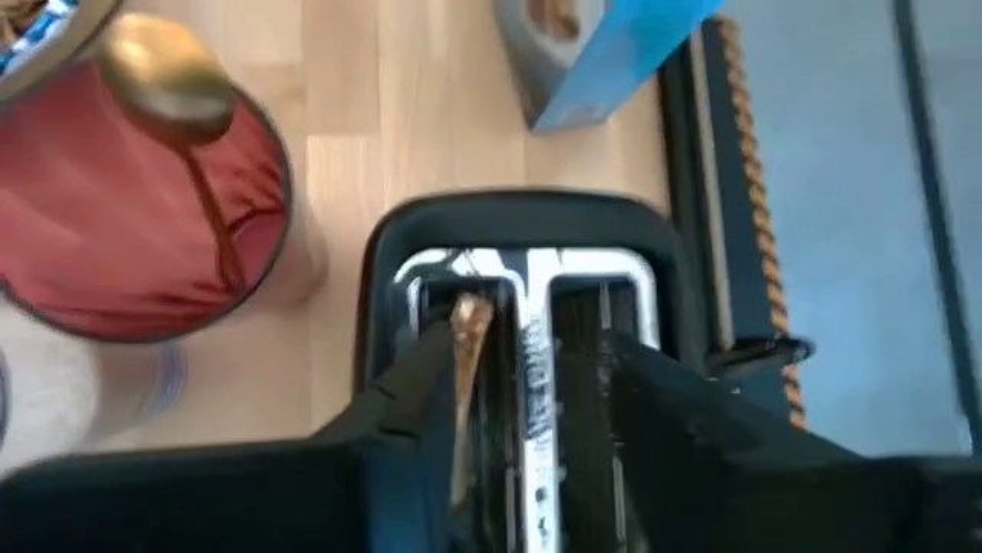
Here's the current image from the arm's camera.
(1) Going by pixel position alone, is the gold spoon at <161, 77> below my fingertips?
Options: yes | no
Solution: no
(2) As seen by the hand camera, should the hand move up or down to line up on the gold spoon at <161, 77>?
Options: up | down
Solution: up
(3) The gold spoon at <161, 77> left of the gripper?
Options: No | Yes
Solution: Yes
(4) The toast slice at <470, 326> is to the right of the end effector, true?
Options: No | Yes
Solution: No
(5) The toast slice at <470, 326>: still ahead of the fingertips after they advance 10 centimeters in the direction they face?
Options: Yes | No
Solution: No
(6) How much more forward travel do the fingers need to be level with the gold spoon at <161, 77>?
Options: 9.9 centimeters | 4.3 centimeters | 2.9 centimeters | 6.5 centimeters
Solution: 6.5 centimeters
